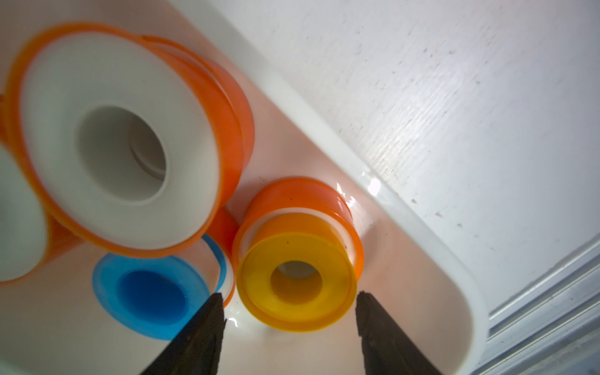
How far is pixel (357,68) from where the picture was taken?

approx. 0.105 meters

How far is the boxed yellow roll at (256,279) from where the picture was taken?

approx. 0.102 meters

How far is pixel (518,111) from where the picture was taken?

approx. 0.108 meters

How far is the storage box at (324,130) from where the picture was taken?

approx. 0.051 meters

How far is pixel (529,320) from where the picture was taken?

approx. 0.157 meters

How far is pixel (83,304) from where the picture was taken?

approx. 0.116 meters

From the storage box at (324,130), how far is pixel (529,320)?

approx. 0.227 meters

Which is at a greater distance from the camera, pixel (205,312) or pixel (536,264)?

pixel (536,264)

